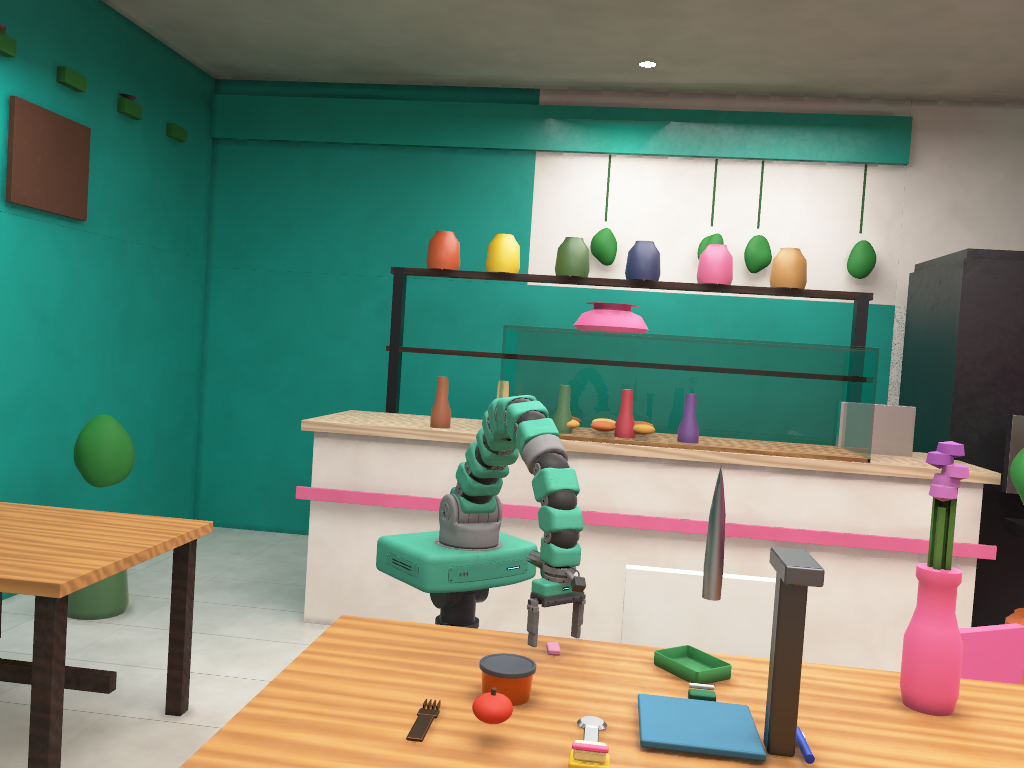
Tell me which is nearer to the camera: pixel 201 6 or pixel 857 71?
pixel 201 6

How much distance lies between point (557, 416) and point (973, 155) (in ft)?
11.35

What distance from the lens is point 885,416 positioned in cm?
438.7

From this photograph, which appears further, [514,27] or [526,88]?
[526,88]

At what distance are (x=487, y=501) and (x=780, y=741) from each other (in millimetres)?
1091

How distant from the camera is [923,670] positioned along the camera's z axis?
1.65m

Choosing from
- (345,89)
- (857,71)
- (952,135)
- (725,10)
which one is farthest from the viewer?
(345,89)

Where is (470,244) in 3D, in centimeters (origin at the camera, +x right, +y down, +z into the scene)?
(-28.4, -95.4, 601.0)

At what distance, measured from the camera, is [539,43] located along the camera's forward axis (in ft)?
16.57

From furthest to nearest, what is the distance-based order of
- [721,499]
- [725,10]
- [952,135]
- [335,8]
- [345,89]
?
[345,89] → [952,135] → [335,8] → [725,10] → [721,499]

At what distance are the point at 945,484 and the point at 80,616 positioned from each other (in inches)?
153.31

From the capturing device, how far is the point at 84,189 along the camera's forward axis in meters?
4.72

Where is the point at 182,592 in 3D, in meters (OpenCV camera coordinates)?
(-1.189, 0.752, 3.169)

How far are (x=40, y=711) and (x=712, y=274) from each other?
372.0 cm

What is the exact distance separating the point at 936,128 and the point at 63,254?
207.57 inches

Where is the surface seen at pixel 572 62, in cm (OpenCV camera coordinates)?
(36.8, -195.6, 534.4)

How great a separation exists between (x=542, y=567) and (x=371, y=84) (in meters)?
4.95

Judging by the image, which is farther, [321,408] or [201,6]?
[321,408]

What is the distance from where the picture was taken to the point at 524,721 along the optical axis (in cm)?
150.9

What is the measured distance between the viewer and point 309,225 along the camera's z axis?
6.14m

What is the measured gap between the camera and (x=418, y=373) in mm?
6081

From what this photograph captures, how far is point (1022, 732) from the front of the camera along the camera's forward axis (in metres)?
1.60

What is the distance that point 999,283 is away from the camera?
14.149ft
